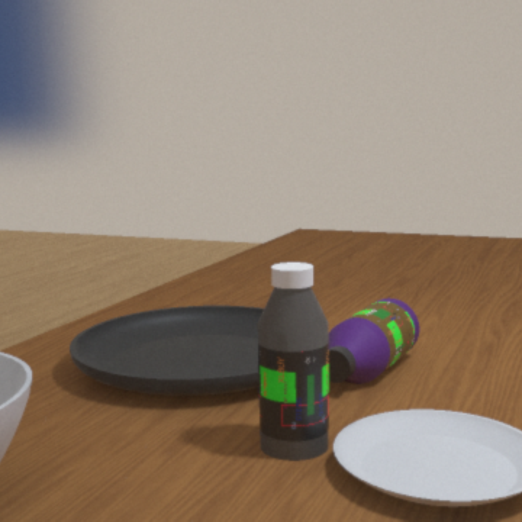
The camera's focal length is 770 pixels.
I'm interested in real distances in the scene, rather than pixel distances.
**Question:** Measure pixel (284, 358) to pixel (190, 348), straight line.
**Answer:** Approximately 28.9 centimeters

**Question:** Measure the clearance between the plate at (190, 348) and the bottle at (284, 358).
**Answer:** Approximately 6.3 centimeters

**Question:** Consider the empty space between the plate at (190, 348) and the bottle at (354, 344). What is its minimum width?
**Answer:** Approximately 0.4 centimeters

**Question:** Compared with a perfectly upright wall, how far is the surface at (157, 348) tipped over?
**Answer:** Approximately 90°

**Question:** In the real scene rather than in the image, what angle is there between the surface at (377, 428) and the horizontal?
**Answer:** Approximately 36°

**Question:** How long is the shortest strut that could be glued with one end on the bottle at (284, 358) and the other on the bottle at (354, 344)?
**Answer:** Approximately 7.5 centimeters

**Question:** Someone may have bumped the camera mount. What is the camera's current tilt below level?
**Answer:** Approximately 11°

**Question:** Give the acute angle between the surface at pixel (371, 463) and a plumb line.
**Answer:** Approximately 90°

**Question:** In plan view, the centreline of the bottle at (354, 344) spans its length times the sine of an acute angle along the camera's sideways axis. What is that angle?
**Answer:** Approximately 30°

